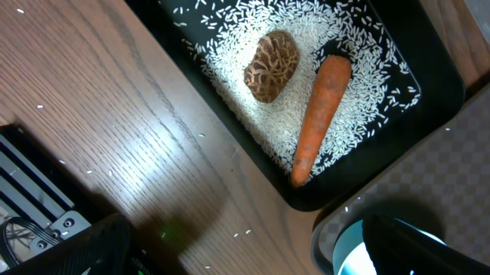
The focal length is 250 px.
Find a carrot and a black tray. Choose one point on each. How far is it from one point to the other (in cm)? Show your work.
Carrot: pixel (334, 73), depth ≈ 22.1 cm
Black tray: pixel (400, 14), depth ≈ 21.8 cm
Difference across the image ≈ 7.9 cm
Depth difference = 22.1 − 21.8 = 0.3 cm
Straight-line distance = √(difference across the image² + depth difference²) = √(7.9² + 0.3²) = 7.9 cm
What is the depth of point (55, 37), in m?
0.24
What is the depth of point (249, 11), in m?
0.23
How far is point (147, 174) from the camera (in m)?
0.27
